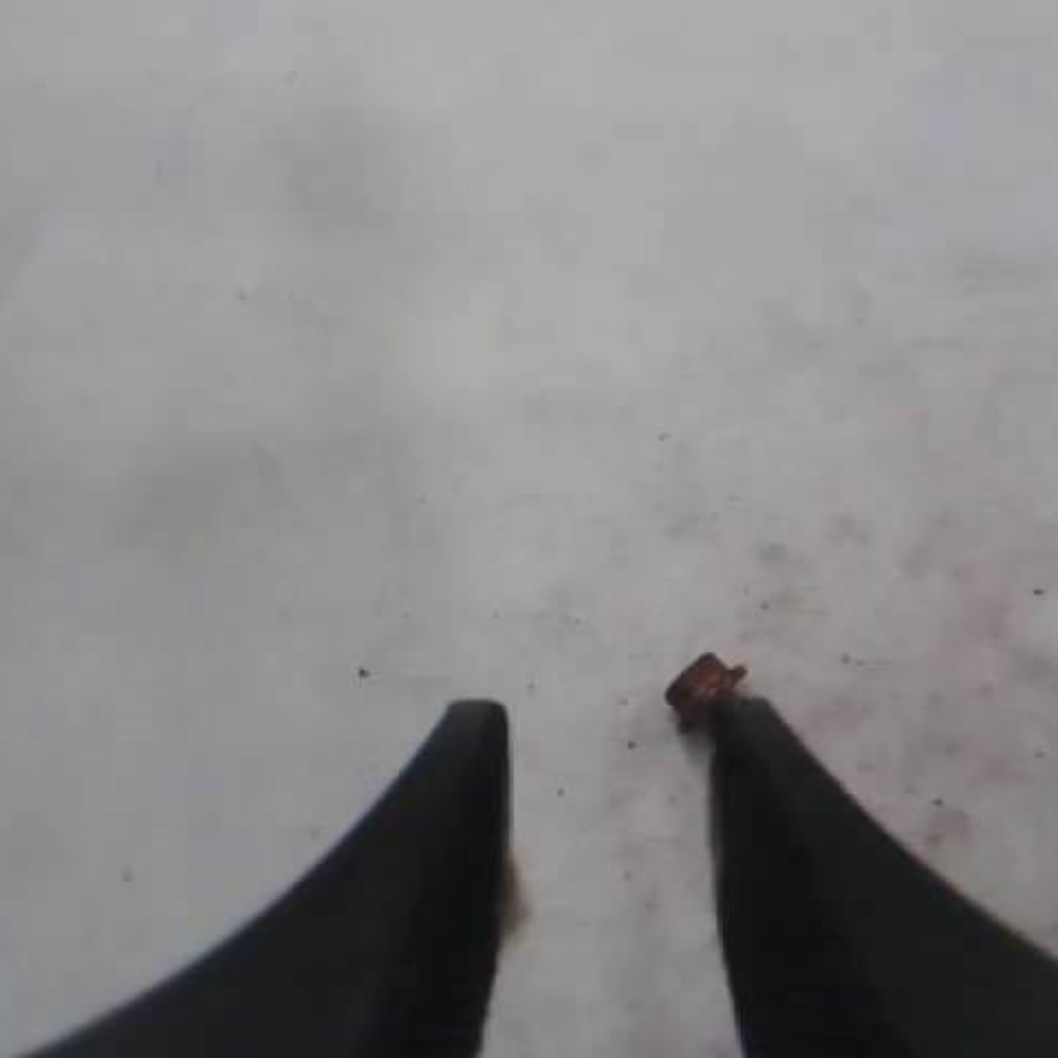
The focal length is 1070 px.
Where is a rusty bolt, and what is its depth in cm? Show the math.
Position in the image: (706, 682)
Endpoints: (677, 712), (723, 665)
Span in pixels = sqrt((723 - 677)**2 + (712 - 665)**2) = 66 px
Real span ~ 1.5 cm
Depth = focal length * real span / span in pixels = 1070 * 1.5 / 66 = 24.3 cm
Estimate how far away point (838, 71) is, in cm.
32.3
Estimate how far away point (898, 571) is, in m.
0.252
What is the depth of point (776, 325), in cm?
28.3
